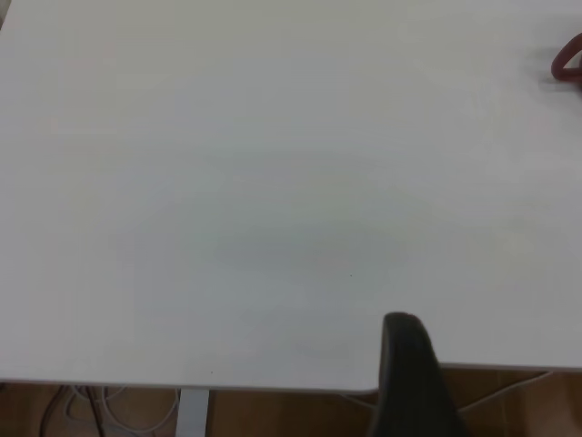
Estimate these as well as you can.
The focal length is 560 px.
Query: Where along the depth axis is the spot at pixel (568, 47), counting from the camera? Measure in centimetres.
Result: 54.3 cm
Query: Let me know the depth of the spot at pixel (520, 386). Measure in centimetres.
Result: 127.0 cm
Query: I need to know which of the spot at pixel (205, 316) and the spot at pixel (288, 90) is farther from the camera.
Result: the spot at pixel (288, 90)
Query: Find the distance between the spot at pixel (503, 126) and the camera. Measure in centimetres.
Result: 56.0 cm
